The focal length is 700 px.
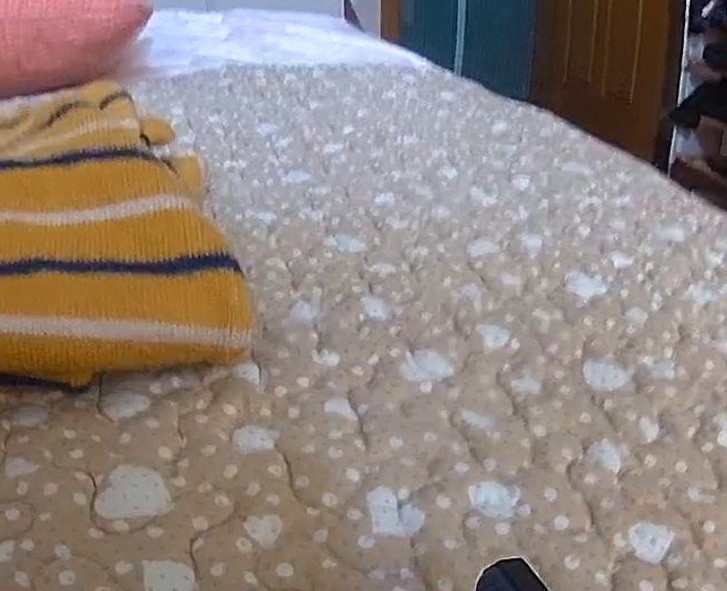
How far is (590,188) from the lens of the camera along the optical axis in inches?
16.52

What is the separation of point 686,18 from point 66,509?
245.6 cm

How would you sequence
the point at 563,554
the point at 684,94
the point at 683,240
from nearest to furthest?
1. the point at 563,554
2. the point at 683,240
3. the point at 684,94

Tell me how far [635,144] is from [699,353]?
8.069ft

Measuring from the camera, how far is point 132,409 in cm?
20.1

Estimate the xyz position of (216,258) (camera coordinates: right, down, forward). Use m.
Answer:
(-0.044, -0.012, 0.208)

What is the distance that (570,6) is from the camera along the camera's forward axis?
2.764 metres

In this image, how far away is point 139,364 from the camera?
0.200 m

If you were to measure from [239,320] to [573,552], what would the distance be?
0.384ft

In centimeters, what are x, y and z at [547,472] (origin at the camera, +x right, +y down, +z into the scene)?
(5.4, 4.9, 19.0)

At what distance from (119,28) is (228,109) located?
0.218m

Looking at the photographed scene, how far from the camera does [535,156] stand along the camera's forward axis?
0.467 meters

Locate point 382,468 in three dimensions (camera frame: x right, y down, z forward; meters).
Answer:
(0.006, 0.047, 0.188)

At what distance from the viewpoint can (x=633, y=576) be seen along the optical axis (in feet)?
0.518

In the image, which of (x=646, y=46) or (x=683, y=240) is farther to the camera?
(x=646, y=46)

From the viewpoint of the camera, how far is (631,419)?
0.704 ft

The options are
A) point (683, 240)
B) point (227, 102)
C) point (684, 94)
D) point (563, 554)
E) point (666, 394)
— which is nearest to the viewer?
point (563, 554)

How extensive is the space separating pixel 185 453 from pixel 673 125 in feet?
7.943

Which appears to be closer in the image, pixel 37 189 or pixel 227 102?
pixel 37 189

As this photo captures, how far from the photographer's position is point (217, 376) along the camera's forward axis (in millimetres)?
221

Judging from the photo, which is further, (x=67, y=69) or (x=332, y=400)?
(x=67, y=69)

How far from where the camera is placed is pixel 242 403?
209mm

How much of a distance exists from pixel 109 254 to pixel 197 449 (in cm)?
6.4
